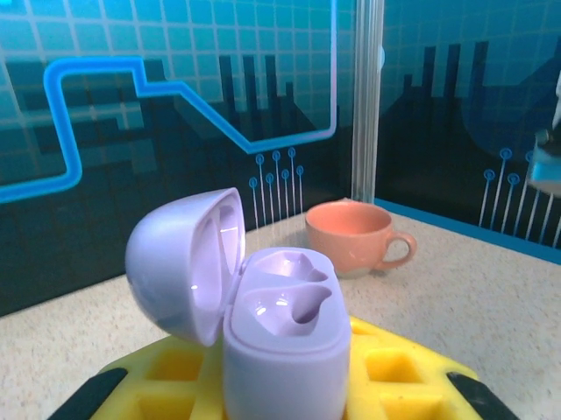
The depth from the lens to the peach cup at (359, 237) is 41.1 cm.
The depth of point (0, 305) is 42.0 cm.
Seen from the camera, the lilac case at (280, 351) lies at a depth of 4.7 cm.
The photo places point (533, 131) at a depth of 51.3 cm.
